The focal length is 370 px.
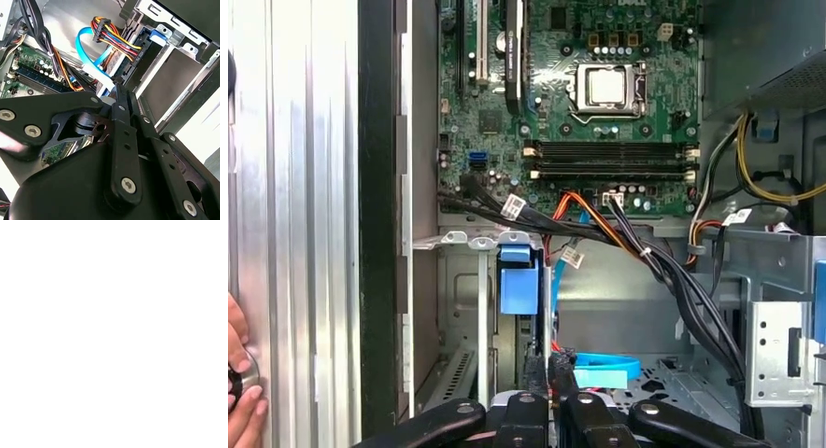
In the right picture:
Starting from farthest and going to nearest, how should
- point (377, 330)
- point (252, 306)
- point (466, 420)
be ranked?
point (252, 306)
point (377, 330)
point (466, 420)

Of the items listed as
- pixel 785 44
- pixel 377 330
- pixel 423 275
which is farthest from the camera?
pixel 423 275

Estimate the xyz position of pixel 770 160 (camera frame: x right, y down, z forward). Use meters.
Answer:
(0.240, -0.067, 0.360)

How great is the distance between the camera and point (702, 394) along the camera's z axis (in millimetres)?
308

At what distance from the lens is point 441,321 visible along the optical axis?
367mm

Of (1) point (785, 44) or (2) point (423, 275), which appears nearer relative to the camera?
(1) point (785, 44)

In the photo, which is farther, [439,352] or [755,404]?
[439,352]

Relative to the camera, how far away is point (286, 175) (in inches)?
14.43

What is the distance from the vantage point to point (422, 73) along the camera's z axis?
0.983 feet

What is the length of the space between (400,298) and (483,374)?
2.63 inches

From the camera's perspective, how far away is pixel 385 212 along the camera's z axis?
0.636 ft

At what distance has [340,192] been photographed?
368 millimetres

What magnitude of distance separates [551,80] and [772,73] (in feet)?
0.582

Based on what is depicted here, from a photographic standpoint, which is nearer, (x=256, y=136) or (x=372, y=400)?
(x=372, y=400)

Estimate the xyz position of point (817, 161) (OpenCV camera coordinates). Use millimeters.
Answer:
(273, -63, 344)

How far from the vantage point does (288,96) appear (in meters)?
0.364

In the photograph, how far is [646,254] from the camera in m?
0.295

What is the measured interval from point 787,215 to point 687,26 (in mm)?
198

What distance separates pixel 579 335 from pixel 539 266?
0.587 feet

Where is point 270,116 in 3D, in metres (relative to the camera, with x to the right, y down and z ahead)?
(-0.256, -0.111, 0.365)

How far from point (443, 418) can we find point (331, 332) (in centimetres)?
33.0

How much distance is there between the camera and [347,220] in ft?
1.210

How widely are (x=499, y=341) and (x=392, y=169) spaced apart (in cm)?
11.5
